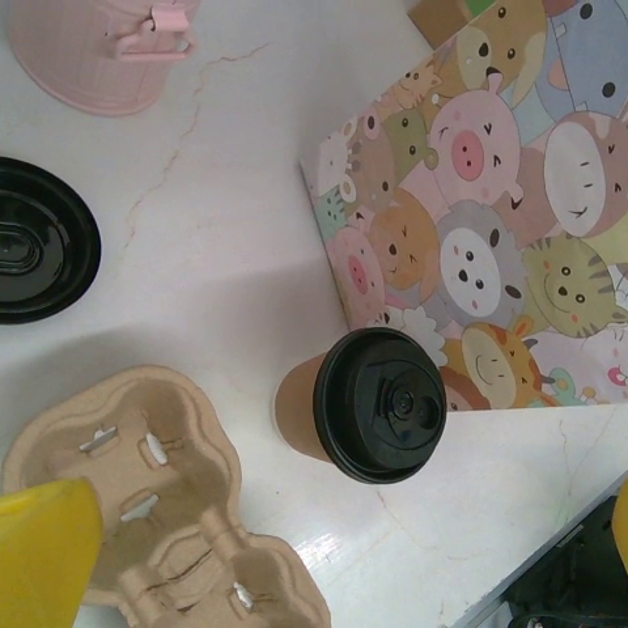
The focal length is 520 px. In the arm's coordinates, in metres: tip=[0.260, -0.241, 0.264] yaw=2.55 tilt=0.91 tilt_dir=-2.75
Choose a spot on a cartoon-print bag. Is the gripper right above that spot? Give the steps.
Cartoon-print bag: at (537, 208)
Where the gripper would land: (107, 473)
Error right in the picture ≈ 0.151 m
Error up in the picture ≈ 0.125 m
Picture right, in the arm's axes = (cos(yaw), sin(yaw)) = (cos(2.55), sin(2.55)) = (-0.830, 0.558)
Picture up, in the arm's axes = (-sin(yaw), cos(yaw)) = (-0.558, -0.830)
Move = error right · picture right + error up · picture up = 0.151 · (-0.830, 0.558) + 0.125 · (-0.558, -0.830) = (-0.195, -0.019) m
Goal = tip + move = (0.260, -0.241) + (-0.195, -0.019) = (0.065, -0.260) m
Distance to move = √((-0.195)² + (-0.019)²) = 0.196 m
Lined up (within 0.02 m)? 0.196 ≥ 0.02, so no
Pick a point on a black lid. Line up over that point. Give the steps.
Black lid: at (13, 236)
Where the gripper would land: (107, 473)
Error right in the picture ≈ -0.062 m
Error up in the picture ≈ 0.127 m
Picture right, in the arm's axes = (cos(yaw), sin(yaw)) = (cos(2.55), sin(2.55)) = (-0.830, 0.558)
Picture up, in the arm's axes = (-sin(yaw), cos(yaw)) = (-0.558, -0.830)
Move = error right · picture right + error up · picture up = -0.062 · (-0.830, 0.558) + 0.127 · (-0.558, -0.830) = (-0.019, -0.140) m
Goal = tip + move = (0.260, -0.241) + (-0.019, -0.140) = (0.241, -0.381) m
Distance to move = √((-0.019)² + (-0.140)²) = 0.141 m
Lined up to begin with (within 0.02 m)? 0.141 ≥ 0.02, so no
